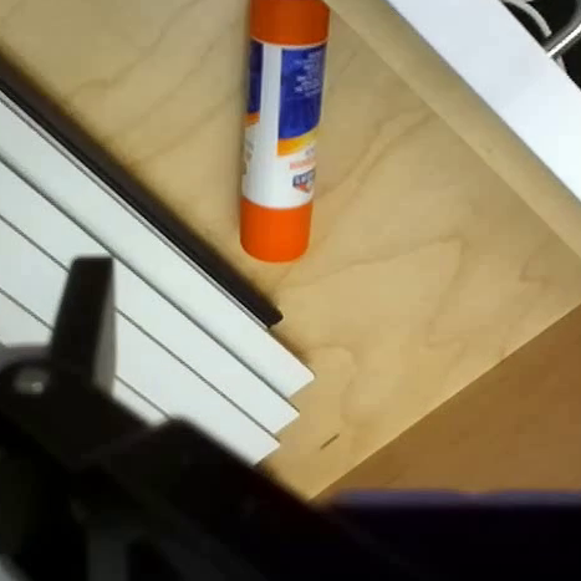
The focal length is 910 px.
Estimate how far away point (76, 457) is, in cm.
9.6
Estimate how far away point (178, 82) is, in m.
0.333
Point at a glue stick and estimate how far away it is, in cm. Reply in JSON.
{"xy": [288, 15], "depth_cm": 30.0}
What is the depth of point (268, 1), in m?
0.301
